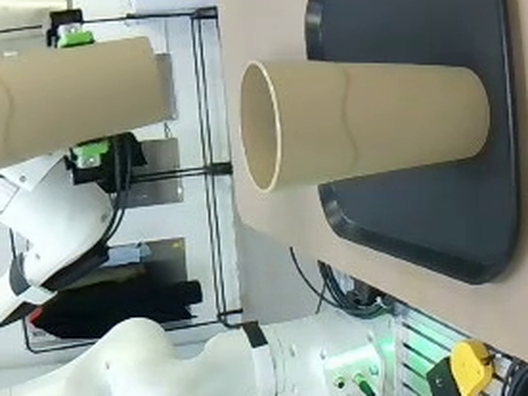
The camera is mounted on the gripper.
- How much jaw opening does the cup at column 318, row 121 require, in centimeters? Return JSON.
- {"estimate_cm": 7.2}
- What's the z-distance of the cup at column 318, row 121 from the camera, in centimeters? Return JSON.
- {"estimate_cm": 40.3}
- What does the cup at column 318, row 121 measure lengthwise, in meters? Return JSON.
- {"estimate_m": 0.172}
